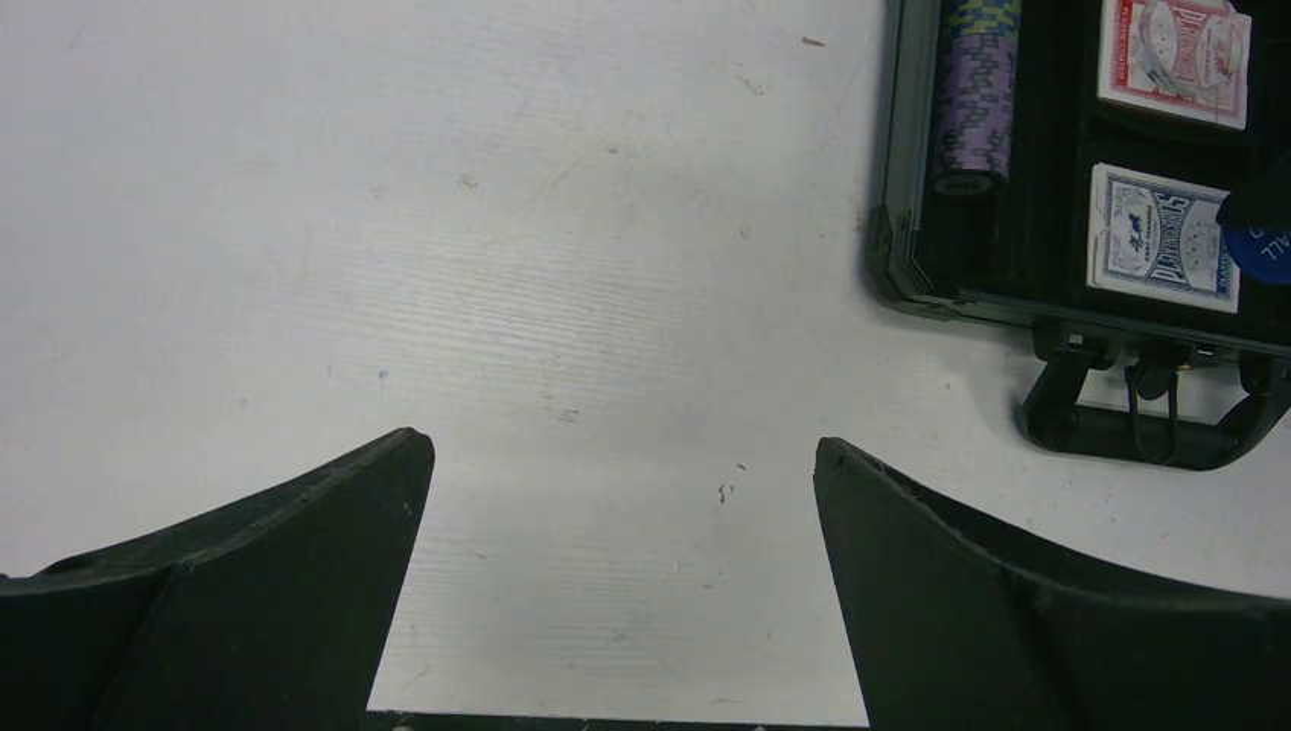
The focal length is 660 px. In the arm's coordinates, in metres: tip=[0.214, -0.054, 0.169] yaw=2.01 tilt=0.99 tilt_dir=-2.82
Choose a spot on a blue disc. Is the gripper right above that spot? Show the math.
Blue disc: at (1256, 247)
Going straight down, the gripper lands at: (572, 440)
Offset right in the picture: about 0.290 m
Offset up in the picture: about 0.086 m
Picture right, in the arm's axes = (cos(yaw), sin(yaw)) = (cos(2.01), sin(2.01)) = (-0.425, 0.905)
Picture up, in the arm's axes = (-sin(yaw), cos(yaw)) = (-0.905, -0.425)
Move = offset right * picture right + offset up * picture up = 0.290 * (-0.425, 0.905) + 0.086 * (-0.905, -0.425) = (-0.201, 0.226) m
New position = tip + move = (0.214, -0.054) + (-0.201, 0.226) = (0.013, 0.172) m
Distance to move = sqrt((-0.201)^2 + 0.226^2) = 0.302 m
Lined up (within 0.02 m)? 0.302 >= 0.02, so no
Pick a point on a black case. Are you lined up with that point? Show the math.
Black case: at (975, 258)
Going straight down, the gripper lands at: (572, 440)
Offset right in the picture: about 0.196 m
Offset up in the picture: about 0.091 m
Picture right, in the arm's axes = (cos(yaw), sin(yaw)) = (cos(2.01), sin(2.01)) = (-0.425, 0.905)
Picture up, in the arm's axes = (-sin(yaw), cos(yaw)) = (-0.905, -0.425)
Move = offset right * picture right + offset up * picture up = 0.196 * (-0.425, 0.905) + 0.091 * (-0.905, -0.425) = (-0.166, 0.139) m
New position = tip + move = (0.214, -0.054) + (-0.166, 0.139) = (0.048, 0.085) m
Distance to move = sqrt((-0.166)^2 + 0.139^2) = 0.217 m
Lined up (within 0.02 m)? 0.217 >= 0.02, so no
